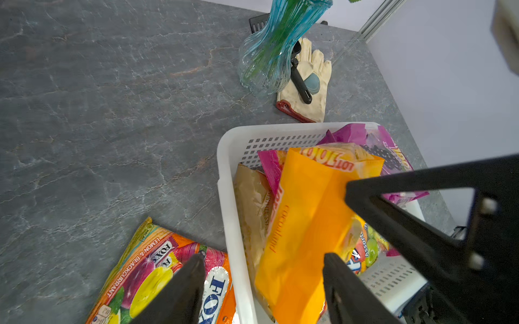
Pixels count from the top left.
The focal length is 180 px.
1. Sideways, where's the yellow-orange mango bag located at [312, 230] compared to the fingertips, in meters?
right 0.037 meters
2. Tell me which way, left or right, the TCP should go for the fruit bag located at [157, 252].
left
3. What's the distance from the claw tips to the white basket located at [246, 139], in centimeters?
17.4 centimeters
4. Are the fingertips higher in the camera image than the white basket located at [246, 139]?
no
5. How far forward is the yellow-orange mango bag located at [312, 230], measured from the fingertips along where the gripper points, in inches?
1.4 inches
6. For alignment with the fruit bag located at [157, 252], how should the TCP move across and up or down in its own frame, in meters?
left 0.131 meters, then down 0.114 meters
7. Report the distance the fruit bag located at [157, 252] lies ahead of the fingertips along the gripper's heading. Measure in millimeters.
93 millimeters
